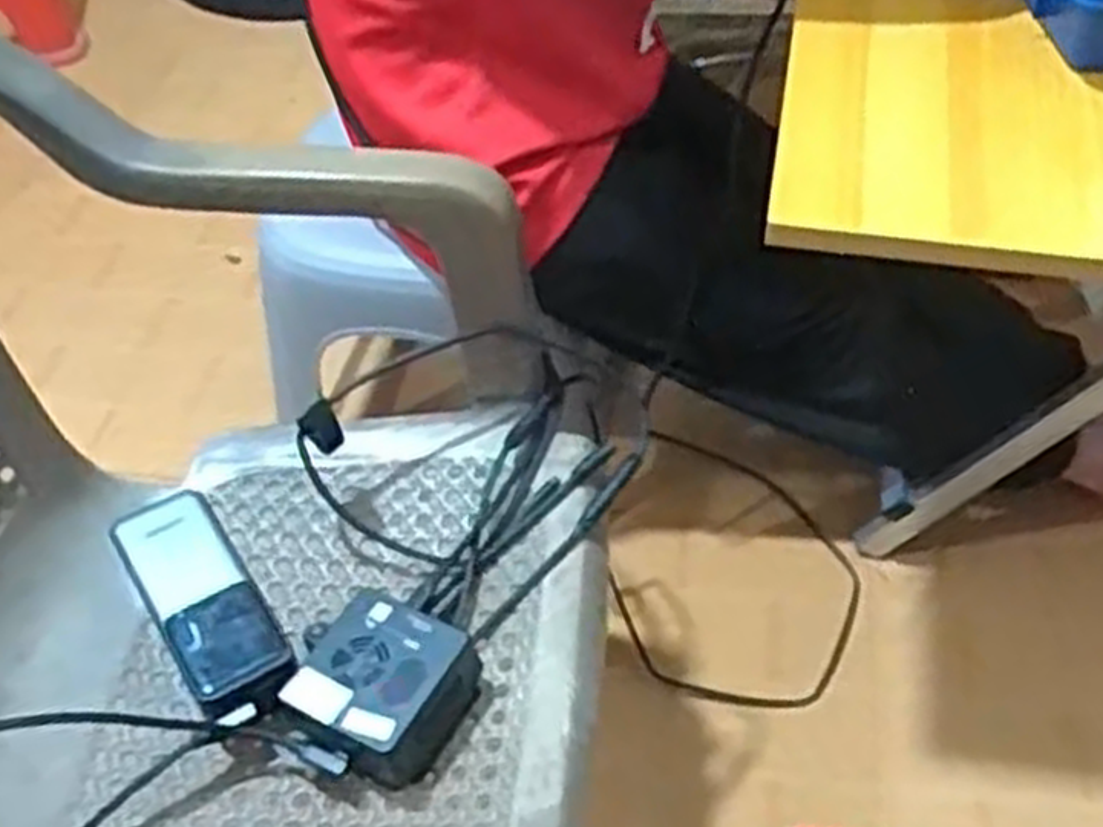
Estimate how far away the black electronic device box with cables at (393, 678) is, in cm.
63.3
